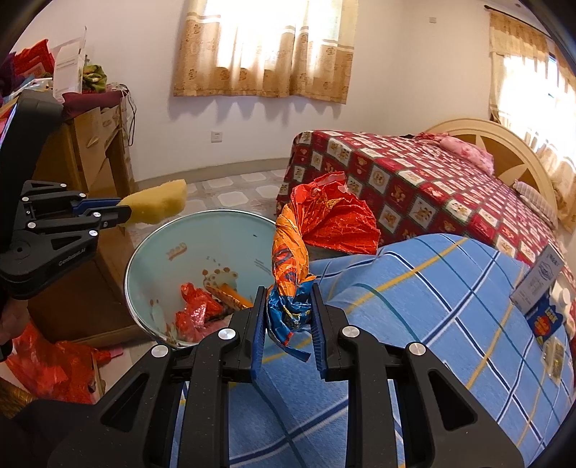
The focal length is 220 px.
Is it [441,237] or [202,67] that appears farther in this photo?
[202,67]

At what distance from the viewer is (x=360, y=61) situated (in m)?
1.647

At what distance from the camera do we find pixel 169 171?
1.491 meters

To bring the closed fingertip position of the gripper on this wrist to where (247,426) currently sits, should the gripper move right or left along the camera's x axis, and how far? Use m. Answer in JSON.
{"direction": "left", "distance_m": 0.033}

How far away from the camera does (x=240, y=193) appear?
5.141ft

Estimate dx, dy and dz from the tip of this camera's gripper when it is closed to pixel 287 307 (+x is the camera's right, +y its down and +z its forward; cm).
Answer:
(0.0, -0.5, -3.4)

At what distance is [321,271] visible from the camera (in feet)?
1.516

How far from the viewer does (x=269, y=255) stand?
344 millimetres

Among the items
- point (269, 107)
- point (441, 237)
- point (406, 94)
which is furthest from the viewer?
point (406, 94)

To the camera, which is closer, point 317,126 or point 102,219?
point 102,219

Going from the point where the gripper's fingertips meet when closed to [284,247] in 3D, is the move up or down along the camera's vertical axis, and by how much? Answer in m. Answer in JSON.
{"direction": "up", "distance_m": 0.031}

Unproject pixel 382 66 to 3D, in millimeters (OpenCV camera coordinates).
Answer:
(1103, -1921, 1780)

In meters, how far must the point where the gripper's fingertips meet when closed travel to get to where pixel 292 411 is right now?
0.101

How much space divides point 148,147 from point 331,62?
5.422 feet

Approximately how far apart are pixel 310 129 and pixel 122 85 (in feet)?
5.381

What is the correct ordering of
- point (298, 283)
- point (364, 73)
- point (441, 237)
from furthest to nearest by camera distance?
point (364, 73)
point (441, 237)
point (298, 283)

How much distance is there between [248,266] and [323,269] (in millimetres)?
167

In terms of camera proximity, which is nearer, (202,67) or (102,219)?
(102,219)

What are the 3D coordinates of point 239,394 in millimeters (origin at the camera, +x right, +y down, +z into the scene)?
(-43, 150, 169)

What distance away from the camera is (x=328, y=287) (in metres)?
0.382

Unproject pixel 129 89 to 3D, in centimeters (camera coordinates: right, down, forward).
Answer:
(-99.9, -95.0, 93.0)

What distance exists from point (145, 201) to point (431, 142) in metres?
2.227

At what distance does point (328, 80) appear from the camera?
159.7 cm

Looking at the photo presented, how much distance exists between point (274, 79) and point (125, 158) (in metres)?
1.188

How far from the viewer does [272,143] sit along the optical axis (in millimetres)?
1827

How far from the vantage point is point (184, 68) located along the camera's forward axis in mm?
1002

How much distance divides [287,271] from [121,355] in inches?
34.98
